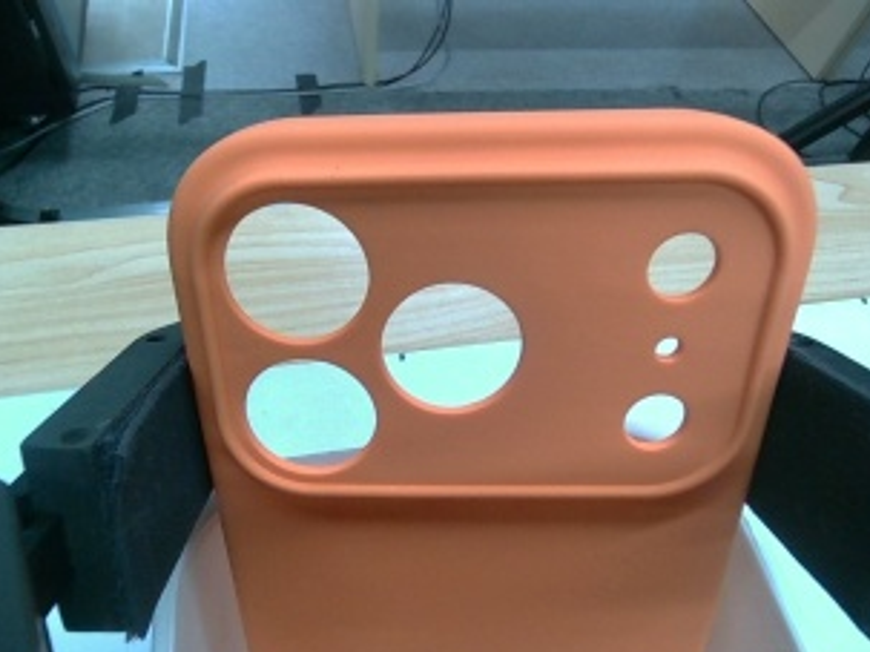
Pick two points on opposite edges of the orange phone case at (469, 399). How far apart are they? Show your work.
Actual span ≈ 7.0 cm
Opposite edges: (199, 399), (770, 399)
Apparent span = 770 − 199 = 571 px
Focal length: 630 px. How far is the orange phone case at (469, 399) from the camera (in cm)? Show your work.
Distance from the camera = focal length × actual span ÷ apparent span = 630 × 7.0 ÷ 571 = 7.7 cm
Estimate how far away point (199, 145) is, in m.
1.30
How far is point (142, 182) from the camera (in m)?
1.23
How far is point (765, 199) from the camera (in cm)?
6.2
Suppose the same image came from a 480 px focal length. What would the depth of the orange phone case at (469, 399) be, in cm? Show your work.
Distance from the camera = focal length × actual span ÷ apparent span = 480 × 7.0 ÷ 571 = 5.9 cm
